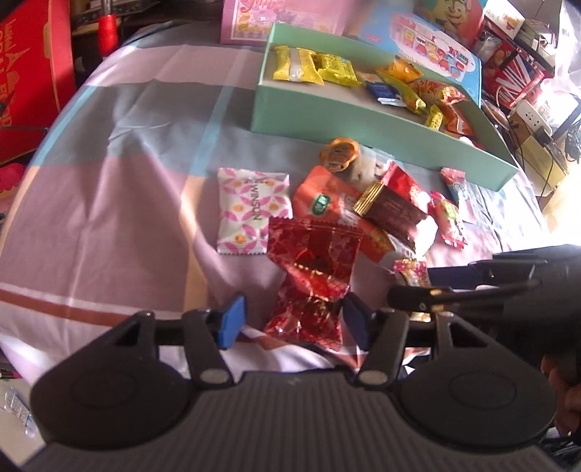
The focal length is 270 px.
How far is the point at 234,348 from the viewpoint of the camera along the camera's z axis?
0.509ft

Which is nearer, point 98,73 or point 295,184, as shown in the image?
point 295,184

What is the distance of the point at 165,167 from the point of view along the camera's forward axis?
0.710 ft

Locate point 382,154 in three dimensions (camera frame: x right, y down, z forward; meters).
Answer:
(0.095, -0.085, 0.269)

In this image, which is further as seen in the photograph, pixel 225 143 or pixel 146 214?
pixel 225 143

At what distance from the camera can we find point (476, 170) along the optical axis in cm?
29.7

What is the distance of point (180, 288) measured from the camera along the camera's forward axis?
0.548 feet

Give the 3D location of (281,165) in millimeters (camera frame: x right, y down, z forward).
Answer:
(-11, -63, 246)

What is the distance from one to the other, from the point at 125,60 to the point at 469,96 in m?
0.610

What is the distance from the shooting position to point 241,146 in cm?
24.7

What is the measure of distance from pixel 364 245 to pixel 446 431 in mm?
180

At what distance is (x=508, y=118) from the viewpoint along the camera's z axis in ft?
2.113

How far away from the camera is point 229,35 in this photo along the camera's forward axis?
0.357 metres

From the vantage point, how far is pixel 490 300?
0.107 m

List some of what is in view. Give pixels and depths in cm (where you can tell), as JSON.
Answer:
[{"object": "mint green box", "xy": [327, 120], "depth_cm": 25.0}, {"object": "orange packet", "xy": [323, 200], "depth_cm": 21.6}, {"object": "shiny red foil packet", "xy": [312, 276], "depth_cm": 15.1}, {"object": "red carton", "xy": [29, 73]}]

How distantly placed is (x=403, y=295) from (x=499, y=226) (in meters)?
0.246

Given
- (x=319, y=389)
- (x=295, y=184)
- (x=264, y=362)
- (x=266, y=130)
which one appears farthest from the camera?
(x=266, y=130)

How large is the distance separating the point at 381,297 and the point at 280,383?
15.7 centimetres
